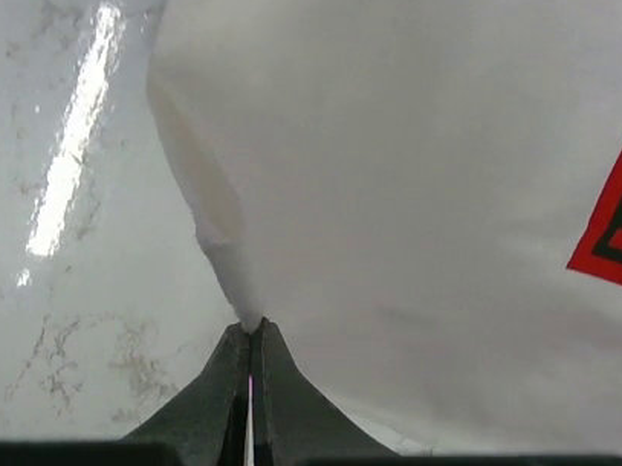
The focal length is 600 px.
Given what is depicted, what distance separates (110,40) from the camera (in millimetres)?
246

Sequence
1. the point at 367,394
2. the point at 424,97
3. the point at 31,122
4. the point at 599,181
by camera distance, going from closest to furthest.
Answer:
the point at 31,122 < the point at 424,97 < the point at 599,181 < the point at 367,394

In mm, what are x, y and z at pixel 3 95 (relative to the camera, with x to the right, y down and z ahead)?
(-130, -59, 245)

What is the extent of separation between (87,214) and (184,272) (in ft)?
0.171

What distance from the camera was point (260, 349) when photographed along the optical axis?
12.1 cm

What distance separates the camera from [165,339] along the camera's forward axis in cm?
29.3

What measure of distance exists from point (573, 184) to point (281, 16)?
160 millimetres

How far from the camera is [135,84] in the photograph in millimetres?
253

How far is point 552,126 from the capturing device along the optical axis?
289 mm

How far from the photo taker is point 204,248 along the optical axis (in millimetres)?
281

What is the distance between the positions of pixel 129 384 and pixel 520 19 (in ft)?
0.825

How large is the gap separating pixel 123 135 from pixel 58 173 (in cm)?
3.4

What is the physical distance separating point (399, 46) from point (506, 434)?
0.726ft

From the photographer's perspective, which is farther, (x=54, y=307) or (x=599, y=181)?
(x=599, y=181)

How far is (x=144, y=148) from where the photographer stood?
262 millimetres

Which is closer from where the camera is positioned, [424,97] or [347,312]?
[424,97]

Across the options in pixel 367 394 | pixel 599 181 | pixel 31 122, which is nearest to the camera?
pixel 31 122

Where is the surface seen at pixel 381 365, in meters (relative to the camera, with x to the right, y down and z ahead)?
(0.037, 0.071, 0.319)

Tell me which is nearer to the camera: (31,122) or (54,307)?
(31,122)

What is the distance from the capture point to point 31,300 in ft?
0.903

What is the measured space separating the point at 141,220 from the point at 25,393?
11.2cm

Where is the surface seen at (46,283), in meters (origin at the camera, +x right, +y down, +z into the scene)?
(-0.126, 0.024, 0.274)

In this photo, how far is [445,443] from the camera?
0.340 meters
